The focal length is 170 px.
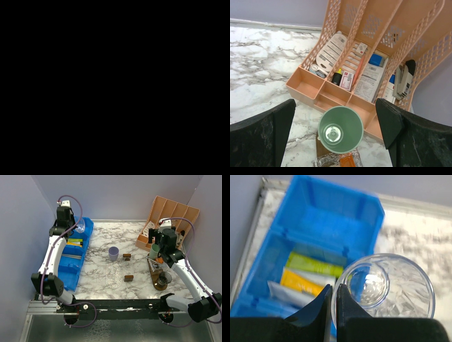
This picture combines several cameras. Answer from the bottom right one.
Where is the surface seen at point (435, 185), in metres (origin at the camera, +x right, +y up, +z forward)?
(0.256, 0.198, 0.450)

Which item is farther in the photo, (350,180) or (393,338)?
(350,180)

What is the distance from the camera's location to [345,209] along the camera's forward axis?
18.13 inches

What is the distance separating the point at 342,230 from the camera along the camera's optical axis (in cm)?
47.9

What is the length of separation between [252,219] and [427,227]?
52.4cm

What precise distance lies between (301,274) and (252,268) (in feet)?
0.385

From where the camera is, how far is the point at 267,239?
348 millimetres

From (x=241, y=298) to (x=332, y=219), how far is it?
12.01 inches

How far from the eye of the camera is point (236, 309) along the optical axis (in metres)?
0.307

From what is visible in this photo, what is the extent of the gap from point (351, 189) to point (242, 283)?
1.209 feet

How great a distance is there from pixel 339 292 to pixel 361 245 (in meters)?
0.356

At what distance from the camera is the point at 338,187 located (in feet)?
1.279

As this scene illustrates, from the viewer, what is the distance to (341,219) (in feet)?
1.604

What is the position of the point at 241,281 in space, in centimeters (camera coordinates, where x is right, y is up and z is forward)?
(-27.0, -6.2, 44.5)

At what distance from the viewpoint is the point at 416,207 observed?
0.515 m

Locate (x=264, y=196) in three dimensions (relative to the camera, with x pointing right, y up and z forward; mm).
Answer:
(-232, 187, 514)

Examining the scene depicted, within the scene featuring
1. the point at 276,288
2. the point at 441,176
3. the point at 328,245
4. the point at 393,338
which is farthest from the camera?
the point at 441,176

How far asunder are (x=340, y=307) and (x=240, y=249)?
1.561ft

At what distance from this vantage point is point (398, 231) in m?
0.489

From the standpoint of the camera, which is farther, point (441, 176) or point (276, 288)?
point (441, 176)

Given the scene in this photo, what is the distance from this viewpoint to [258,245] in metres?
0.460

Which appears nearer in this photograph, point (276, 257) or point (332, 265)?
point (276, 257)

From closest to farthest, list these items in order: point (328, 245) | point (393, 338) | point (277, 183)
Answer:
point (393, 338) → point (328, 245) → point (277, 183)
